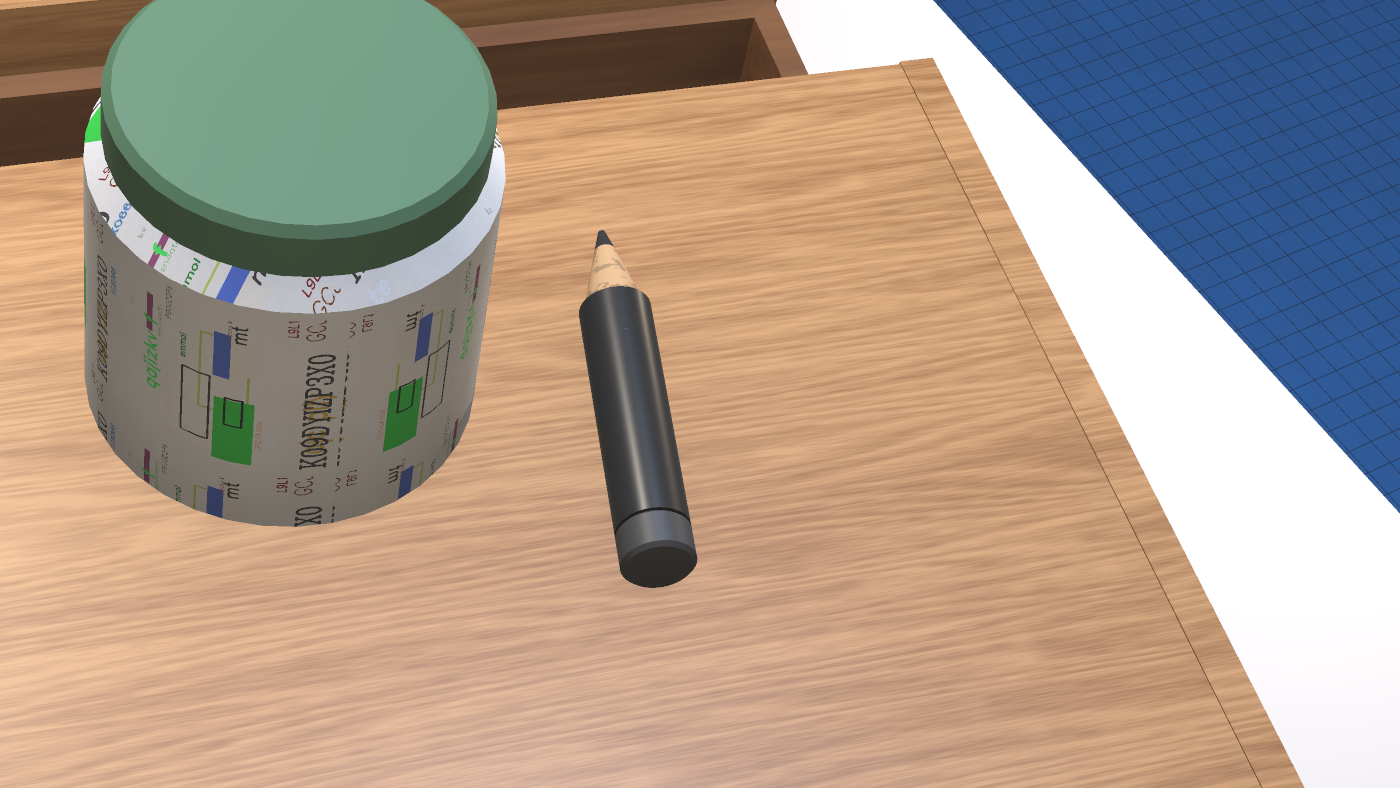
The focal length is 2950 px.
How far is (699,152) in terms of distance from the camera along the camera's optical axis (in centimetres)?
74.8

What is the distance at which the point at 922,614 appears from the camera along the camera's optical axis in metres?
0.664

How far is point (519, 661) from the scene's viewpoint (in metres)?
0.638

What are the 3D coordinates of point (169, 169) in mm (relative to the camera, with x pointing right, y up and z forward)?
(-105, 44, 584)

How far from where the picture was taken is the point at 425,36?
2.034 feet

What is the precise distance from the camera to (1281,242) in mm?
2287

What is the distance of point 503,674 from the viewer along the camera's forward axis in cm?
63.6

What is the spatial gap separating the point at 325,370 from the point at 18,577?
0.282ft

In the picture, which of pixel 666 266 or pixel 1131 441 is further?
pixel 1131 441

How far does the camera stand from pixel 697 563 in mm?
663

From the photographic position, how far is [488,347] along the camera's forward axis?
27.37 inches

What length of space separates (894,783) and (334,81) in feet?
0.625

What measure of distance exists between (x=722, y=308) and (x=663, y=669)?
109mm

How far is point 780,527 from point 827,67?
78.1 cm

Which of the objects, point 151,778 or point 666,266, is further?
point 666,266

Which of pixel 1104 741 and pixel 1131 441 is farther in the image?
pixel 1131 441

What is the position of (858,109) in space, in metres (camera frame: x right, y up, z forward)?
(0.041, 0.074, 0.768)
